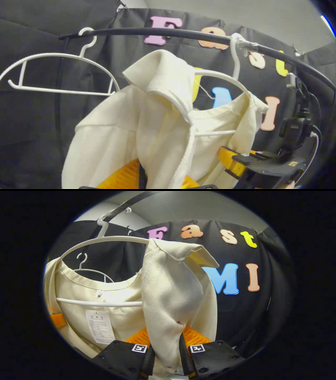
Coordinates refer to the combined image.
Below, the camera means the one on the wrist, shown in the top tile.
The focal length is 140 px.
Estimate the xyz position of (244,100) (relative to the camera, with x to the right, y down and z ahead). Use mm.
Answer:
(165, 15, 249)

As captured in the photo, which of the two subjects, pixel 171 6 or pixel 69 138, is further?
pixel 171 6

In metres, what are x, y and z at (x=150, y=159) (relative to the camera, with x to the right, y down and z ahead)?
(-0.015, 0.069, 0.111)

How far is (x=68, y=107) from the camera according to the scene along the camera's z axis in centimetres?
74.9

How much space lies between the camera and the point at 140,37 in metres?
0.96

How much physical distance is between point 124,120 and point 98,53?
1024mm

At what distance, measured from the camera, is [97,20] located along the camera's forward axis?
82.7 cm

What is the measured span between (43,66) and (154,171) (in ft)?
2.83

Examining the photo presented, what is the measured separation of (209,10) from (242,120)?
2.67 meters

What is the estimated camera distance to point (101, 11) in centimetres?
84.5

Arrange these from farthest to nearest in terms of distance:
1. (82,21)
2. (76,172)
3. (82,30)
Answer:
(82,21) > (82,30) > (76,172)

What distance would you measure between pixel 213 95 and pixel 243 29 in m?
0.74

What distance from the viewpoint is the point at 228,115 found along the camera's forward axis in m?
0.26

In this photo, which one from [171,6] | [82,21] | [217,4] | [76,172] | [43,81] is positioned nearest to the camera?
[76,172]

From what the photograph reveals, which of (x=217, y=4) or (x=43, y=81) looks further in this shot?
(x=217, y=4)

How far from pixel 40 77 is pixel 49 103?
0.672 feet

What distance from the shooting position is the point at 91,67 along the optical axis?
36.26 inches

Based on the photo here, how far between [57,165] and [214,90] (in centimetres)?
131.7

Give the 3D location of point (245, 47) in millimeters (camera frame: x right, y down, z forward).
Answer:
(146, -94, 200)

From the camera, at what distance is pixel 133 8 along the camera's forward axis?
103.2 cm

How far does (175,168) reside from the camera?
0.274 ft

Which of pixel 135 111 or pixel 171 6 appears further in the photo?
pixel 171 6

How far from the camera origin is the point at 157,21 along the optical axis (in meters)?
0.98
